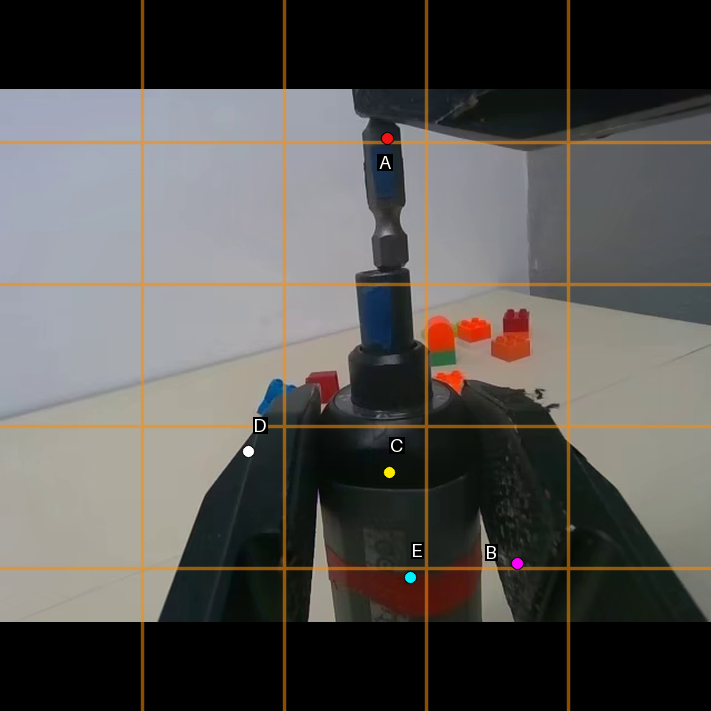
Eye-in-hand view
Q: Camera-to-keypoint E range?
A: 8.2 cm
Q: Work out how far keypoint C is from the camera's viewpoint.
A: 7.9 cm
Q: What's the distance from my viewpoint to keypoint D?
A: 7.2 cm
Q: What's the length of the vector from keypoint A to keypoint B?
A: 7.8 cm
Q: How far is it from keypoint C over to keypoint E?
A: 2.1 cm
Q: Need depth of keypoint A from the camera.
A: 8.3 cm
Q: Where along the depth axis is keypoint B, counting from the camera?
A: 6.8 cm
